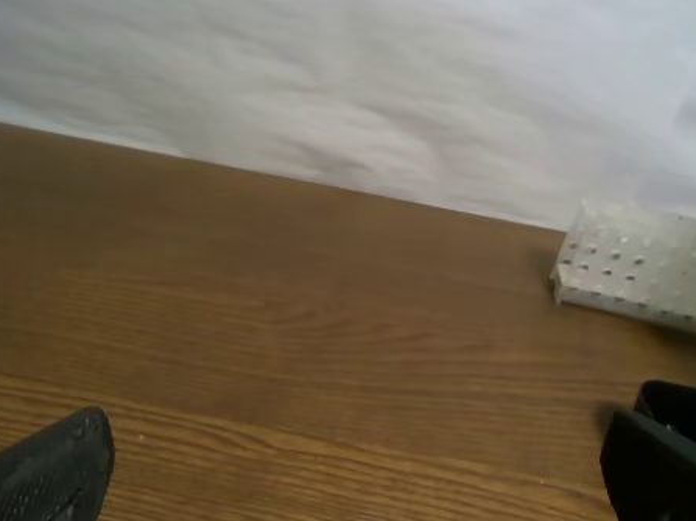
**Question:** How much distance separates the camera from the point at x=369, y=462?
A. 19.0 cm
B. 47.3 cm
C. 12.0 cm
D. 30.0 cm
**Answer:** D. 30.0 cm

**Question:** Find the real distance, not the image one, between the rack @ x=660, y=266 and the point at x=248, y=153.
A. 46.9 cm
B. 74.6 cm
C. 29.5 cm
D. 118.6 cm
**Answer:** A. 46.9 cm

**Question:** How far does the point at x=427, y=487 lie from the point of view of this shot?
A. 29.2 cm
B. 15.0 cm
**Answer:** A. 29.2 cm

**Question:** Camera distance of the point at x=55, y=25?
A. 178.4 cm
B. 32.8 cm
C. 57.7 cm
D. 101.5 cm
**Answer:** C. 57.7 cm

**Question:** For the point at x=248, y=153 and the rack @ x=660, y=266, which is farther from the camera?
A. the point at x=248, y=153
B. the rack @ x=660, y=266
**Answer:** A. the point at x=248, y=153

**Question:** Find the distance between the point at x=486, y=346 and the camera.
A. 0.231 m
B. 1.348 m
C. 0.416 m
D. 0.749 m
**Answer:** C. 0.416 m

